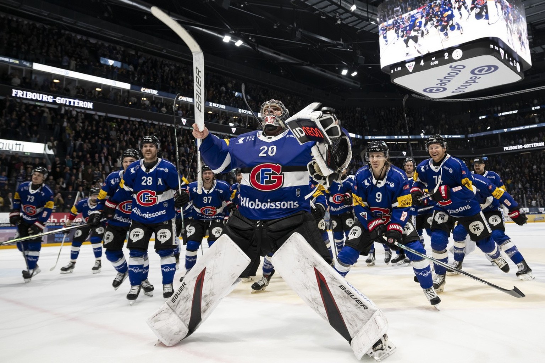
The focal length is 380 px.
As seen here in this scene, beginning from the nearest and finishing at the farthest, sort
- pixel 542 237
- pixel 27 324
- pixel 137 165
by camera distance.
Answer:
1. pixel 27 324
2. pixel 137 165
3. pixel 542 237

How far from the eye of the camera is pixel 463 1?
32.9ft

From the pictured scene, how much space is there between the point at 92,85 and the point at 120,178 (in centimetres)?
1511

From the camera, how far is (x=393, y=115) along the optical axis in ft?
107

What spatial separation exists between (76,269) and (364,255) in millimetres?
5282

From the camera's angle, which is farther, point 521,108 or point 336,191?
point 521,108

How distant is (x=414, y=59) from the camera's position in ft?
36.0

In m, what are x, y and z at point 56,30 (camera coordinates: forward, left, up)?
(17.27, 9.83, 6.89)

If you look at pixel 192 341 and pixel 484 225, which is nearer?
pixel 192 341

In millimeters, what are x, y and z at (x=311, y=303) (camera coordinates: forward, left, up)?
(2479, -254, -799)

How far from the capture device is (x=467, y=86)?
11.8 m

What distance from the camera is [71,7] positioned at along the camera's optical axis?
1764cm

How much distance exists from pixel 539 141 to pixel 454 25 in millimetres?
23013

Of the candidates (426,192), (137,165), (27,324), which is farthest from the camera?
(426,192)

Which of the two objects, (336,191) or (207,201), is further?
(336,191)

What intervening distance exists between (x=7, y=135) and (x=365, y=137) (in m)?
25.0

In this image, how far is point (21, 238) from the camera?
562 centimetres

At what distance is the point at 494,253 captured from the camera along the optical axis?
15.6 ft

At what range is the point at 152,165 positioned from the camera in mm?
4363

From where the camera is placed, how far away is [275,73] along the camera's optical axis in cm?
2686

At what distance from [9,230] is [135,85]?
34.6 feet

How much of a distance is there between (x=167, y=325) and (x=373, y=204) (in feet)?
7.60

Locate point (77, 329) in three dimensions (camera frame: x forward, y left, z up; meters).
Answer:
(3.06, 1.57, -1.19)
